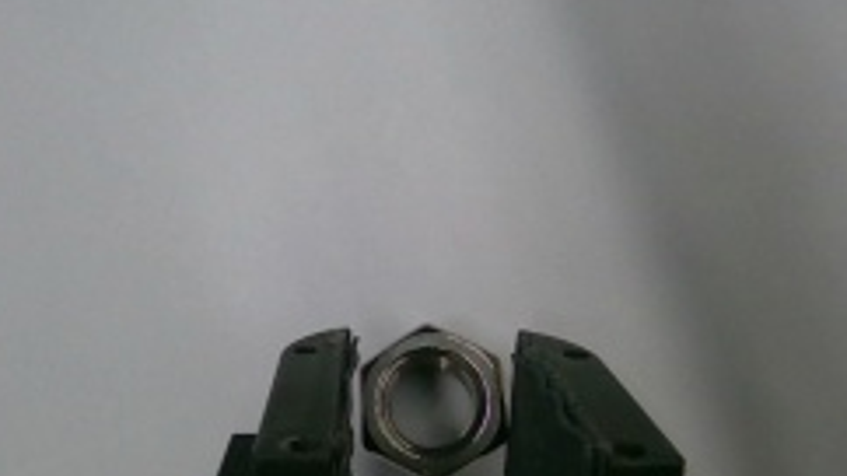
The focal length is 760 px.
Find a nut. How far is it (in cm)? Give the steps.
Location: (432, 355)
Opposite edges: (366, 408), (503, 399)
Size in pixels = √((503 − 366)² + (408 − 399)²) = 137 px
Real size ≈ 1.7 cm
Distance = focal length × real size ÷ size in pixels = 760 × 1.7 ÷ 137 = 9.4 cm
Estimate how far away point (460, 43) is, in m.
0.133
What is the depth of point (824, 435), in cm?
11.7
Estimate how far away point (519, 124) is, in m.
0.129
